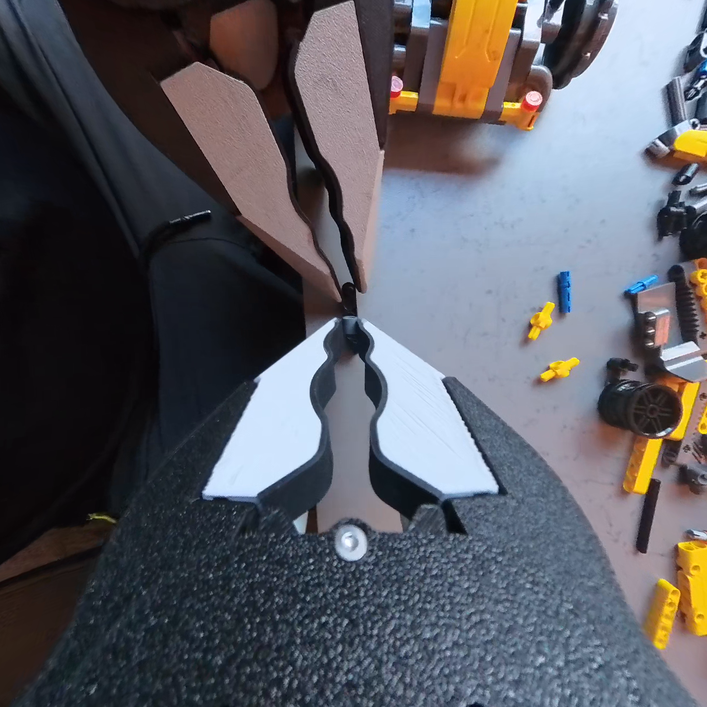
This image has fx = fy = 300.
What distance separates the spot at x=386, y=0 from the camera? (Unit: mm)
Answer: 93 mm
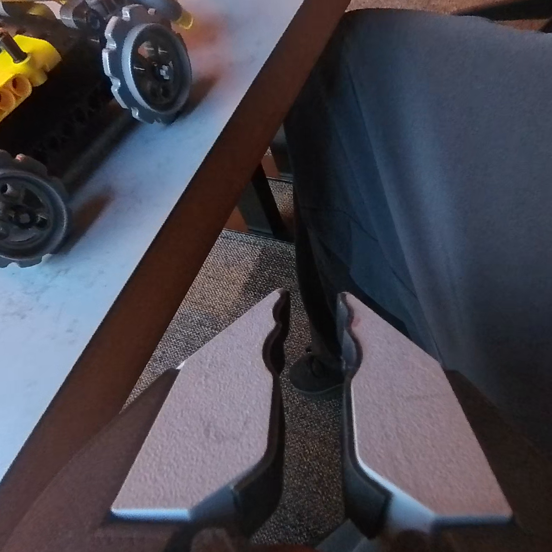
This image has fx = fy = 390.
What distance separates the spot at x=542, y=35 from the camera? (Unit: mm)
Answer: 249 mm
